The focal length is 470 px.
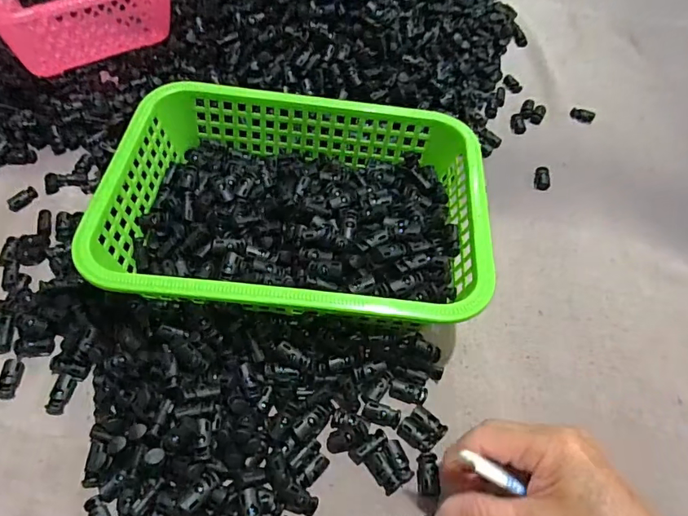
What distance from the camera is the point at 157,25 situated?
1.815 feet

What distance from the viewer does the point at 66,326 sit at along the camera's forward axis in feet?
1.12

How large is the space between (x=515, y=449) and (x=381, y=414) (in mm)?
97

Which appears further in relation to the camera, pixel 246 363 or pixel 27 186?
pixel 27 186

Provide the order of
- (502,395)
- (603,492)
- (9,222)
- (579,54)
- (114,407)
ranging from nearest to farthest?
(603,492) → (114,407) → (502,395) → (9,222) → (579,54)

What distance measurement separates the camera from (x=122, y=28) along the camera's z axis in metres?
0.53

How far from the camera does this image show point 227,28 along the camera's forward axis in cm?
53.2

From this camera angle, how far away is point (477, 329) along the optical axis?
0.40 metres

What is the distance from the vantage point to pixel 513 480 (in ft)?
0.87

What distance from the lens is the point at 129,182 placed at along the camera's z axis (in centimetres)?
37.6

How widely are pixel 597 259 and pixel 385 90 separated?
0.27 meters

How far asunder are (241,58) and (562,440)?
1.506ft

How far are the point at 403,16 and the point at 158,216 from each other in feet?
1.20

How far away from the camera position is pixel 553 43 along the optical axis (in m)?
0.70

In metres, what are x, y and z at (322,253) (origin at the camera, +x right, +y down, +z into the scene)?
(-0.018, -0.003, 0.370)

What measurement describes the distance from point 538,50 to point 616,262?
37.5cm

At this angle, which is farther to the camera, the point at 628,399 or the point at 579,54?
the point at 579,54

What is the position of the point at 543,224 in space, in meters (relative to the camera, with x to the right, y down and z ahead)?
(0.195, -0.032, 0.480)

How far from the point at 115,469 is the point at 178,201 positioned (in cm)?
21.2

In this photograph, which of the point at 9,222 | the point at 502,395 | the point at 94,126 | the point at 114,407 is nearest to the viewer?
the point at 114,407

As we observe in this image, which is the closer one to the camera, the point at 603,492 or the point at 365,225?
the point at 603,492

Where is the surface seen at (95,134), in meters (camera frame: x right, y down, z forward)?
(-0.270, -0.133, 0.499)

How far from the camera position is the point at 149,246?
38.4 cm
